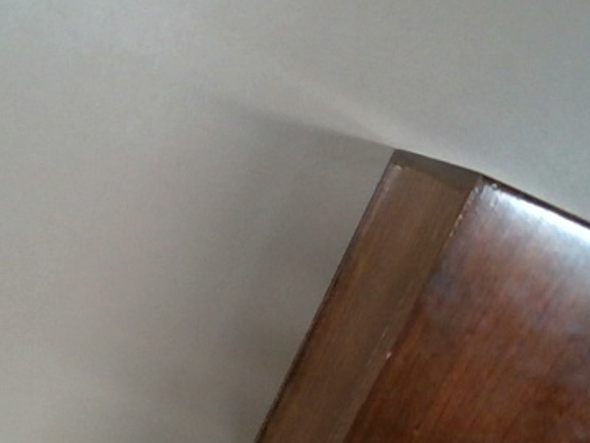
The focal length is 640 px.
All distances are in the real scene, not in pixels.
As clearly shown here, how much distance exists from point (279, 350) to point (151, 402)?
134mm

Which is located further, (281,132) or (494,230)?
(281,132)

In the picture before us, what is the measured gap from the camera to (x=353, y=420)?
1.235 feet

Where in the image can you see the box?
[528, 414]

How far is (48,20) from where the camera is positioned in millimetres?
527

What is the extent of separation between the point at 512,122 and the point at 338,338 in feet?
0.80

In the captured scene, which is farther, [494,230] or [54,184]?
[54,184]

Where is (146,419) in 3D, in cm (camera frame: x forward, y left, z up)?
(59.2, 14.3, -19.1)

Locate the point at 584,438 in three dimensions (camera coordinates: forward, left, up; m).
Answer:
(0.388, -0.174, -0.131)

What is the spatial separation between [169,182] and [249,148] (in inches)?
3.01

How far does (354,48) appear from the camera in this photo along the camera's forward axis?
0.55 metres

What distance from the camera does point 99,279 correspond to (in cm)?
56.6

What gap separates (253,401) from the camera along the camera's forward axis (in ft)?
1.95

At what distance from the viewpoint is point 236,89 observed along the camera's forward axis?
547 mm

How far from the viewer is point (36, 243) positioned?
0.56 meters

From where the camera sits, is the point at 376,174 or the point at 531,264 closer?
the point at 531,264

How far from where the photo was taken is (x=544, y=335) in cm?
37.5

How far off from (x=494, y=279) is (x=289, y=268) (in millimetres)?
240
